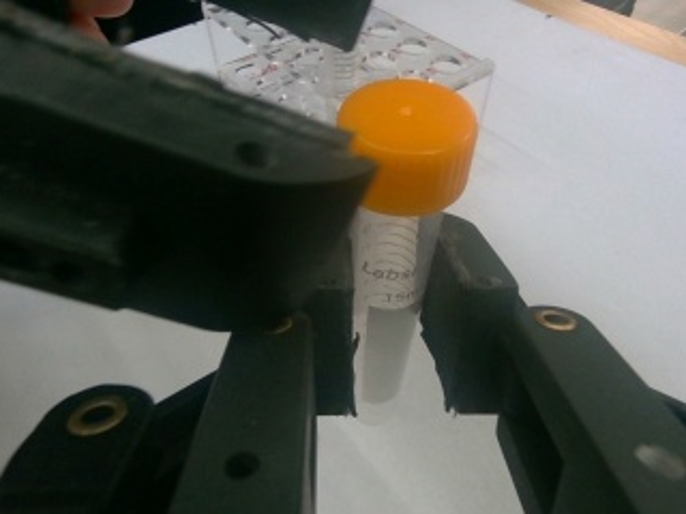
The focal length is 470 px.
Estimate depth: point <586, 260>. In cm, please. Roughly is fine. Number only.
Answer:
24
How far does the camera sit from point <654, 195>? In cm, please. Roughly is fine. Number only.
Answer:
27
What's the range from the camera to point <99, 350>? In cm, please. Roughly is fine. Number only.
Answer:
21
Along the viewing direction, how far away is point <592, 73>? In cm, please. Roughly is fine. Number only.
Answer:
35
How far is point <99, 350> away from point <534, 339>? In cm, please. Roughly is fine. Number only.
Answer:
20
Based on this photo, what's the distance between point <586, 260> and point <498, 345>? In cm, please. Roughly is fine. Number only.
Answer:
19
Taking depth into account, what's the distance between point <654, 195> and point <3, 333>? In cm, please. Roughly is fine. Number only.
Answer:
35
